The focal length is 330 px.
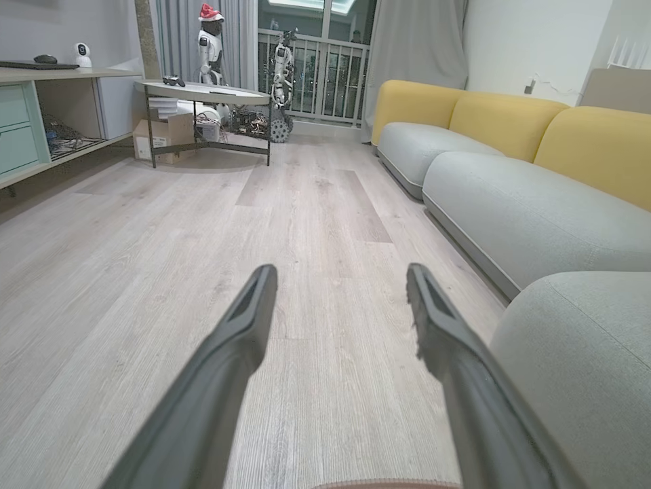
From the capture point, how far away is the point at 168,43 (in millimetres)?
3053

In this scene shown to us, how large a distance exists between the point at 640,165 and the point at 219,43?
3228 mm

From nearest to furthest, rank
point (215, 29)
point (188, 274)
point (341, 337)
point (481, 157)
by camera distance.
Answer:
point (341, 337), point (188, 274), point (481, 157), point (215, 29)

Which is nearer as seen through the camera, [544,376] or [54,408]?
[544,376]

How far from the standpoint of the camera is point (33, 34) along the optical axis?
64.21 inches

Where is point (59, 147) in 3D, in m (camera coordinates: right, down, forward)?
(-1.218, -0.443, 1.547)

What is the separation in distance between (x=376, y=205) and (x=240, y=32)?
8.544ft

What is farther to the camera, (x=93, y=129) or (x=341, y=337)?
(x=93, y=129)

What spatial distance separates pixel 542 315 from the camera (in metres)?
0.562

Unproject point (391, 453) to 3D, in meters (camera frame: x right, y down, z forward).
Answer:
(0.123, 0.390, 0.615)

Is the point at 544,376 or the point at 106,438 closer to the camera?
the point at 544,376

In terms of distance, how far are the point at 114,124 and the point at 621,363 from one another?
2.245 meters

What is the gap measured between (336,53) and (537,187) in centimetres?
317.4

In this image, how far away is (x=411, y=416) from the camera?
68.6 cm

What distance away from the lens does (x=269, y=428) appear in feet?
2.125

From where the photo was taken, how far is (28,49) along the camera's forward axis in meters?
1.616

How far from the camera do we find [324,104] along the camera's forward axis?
149.45 inches

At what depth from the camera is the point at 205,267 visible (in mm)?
1125

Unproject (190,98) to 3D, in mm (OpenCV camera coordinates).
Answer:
(-761, -825, 1886)

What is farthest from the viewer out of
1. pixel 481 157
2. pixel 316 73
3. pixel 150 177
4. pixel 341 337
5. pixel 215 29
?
pixel 316 73

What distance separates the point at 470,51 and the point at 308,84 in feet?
5.798

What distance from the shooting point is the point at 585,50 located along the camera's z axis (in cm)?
178.3

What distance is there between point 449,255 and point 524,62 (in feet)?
6.532
